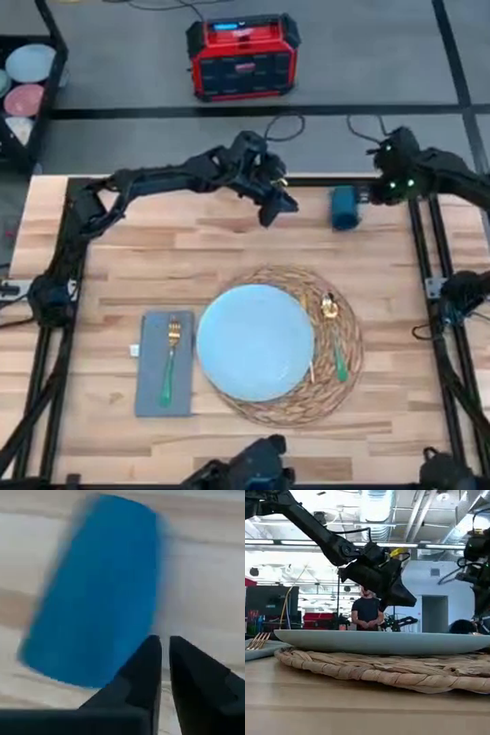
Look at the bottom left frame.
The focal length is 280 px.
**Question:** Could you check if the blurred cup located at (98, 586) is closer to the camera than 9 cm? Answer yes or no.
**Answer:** No

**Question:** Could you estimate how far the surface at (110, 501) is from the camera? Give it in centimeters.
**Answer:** 17.5 cm

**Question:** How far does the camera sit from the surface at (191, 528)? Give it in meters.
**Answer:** 0.200 m

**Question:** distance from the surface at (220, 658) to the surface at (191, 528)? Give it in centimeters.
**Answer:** 9.5 cm

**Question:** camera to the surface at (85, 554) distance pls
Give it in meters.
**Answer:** 0.168 m

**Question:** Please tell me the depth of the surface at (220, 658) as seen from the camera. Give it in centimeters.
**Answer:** 19.8 cm

